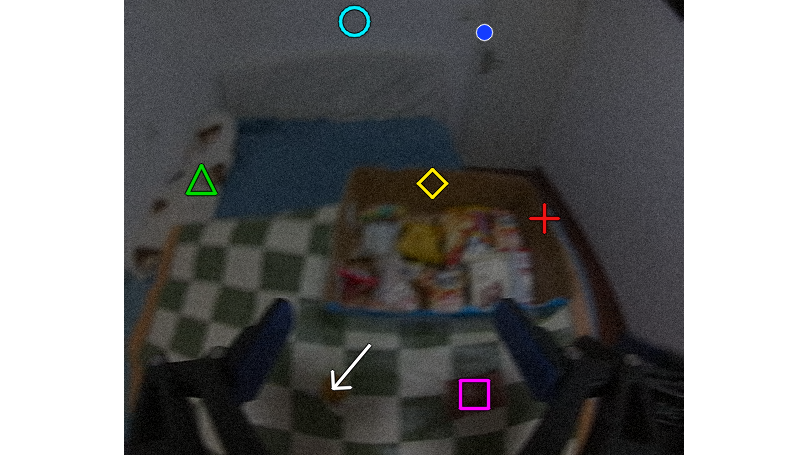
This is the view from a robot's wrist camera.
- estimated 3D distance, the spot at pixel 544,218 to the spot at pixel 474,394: 0.300 m.
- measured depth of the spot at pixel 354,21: 1.081 m.
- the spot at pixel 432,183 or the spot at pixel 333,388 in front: The spot at pixel 333,388.
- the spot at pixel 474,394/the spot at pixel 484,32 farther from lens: The spot at pixel 484,32.
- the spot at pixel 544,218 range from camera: 0.374 m.
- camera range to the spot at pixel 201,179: 0.864 m.
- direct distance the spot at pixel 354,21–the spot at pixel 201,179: 1.227 m.
